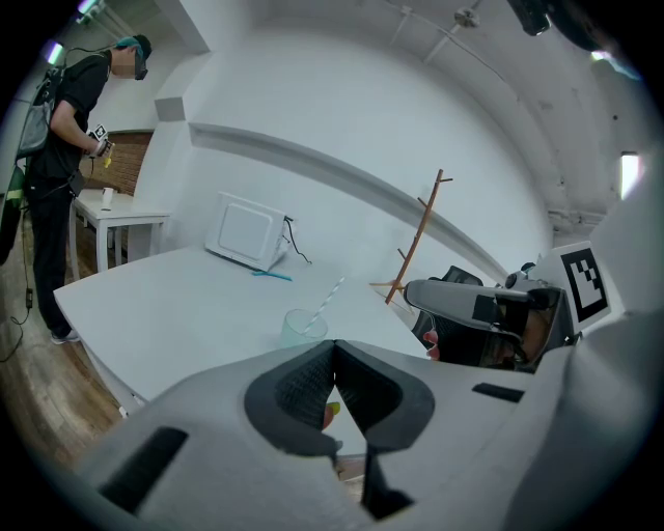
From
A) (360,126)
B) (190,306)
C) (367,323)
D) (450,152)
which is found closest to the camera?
(190,306)

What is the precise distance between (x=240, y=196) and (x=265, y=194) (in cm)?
20.3

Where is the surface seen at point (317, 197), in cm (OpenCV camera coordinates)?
(-10.3, -49.8, 111.7)

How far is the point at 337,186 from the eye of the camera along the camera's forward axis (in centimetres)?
111.5

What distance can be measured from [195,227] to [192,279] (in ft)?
3.484

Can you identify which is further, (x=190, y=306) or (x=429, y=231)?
(x=429, y=231)

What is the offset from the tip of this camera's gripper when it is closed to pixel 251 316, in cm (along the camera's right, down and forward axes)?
(-20.4, 7.7, 23.8)

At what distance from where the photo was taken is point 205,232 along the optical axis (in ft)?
3.490

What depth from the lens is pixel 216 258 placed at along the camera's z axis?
547mm

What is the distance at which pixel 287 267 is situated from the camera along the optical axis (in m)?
0.820

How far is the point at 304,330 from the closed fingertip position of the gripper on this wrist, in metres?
0.165

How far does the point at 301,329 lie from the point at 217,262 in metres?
0.470

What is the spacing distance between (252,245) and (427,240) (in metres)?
1.357

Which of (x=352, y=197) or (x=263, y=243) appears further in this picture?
(x=352, y=197)

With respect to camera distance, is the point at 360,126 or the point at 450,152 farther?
the point at 450,152

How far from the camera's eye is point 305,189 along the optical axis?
109.7 centimetres

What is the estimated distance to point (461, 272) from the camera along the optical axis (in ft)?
3.202

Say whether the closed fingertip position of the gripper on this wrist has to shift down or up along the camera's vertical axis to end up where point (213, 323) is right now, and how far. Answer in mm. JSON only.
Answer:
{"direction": "down", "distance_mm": 71}

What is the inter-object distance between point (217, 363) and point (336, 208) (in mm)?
1135

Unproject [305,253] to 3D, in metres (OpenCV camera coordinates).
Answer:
(-0.201, -0.079, 1.185)

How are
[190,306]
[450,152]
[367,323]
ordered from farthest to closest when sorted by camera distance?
[450,152] > [367,323] > [190,306]

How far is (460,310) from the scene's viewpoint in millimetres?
97

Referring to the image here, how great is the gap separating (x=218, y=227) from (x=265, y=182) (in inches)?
27.86

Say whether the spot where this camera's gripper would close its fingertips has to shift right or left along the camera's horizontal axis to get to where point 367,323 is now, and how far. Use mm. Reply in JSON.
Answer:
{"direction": "right", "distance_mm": 126}

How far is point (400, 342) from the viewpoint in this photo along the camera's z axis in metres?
0.485

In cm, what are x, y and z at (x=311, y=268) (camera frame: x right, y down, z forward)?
(-12.6, 2.7, 98.0)

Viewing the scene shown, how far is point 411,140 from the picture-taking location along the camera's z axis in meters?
0.942
